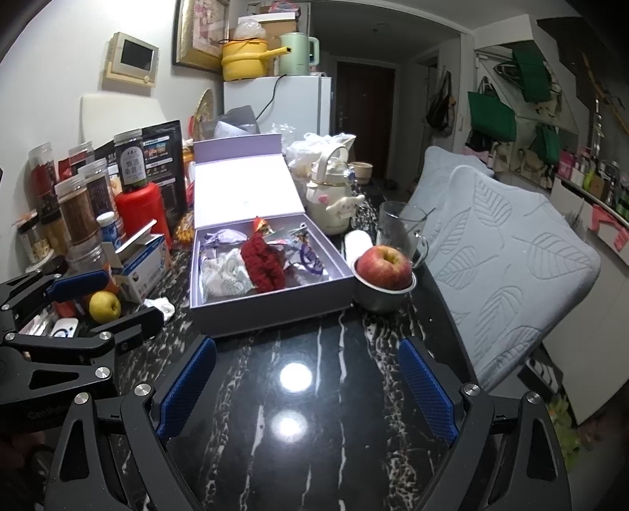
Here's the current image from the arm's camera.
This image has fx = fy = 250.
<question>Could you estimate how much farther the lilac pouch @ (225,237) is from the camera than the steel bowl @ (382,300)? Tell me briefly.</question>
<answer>Something like 9.0 cm.</answer>
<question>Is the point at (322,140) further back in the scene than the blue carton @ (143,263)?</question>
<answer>yes</answer>
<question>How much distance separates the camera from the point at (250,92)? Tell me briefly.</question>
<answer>I'd estimate 94.2 cm.</answer>
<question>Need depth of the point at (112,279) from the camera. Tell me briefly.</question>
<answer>31.4 cm.</answer>
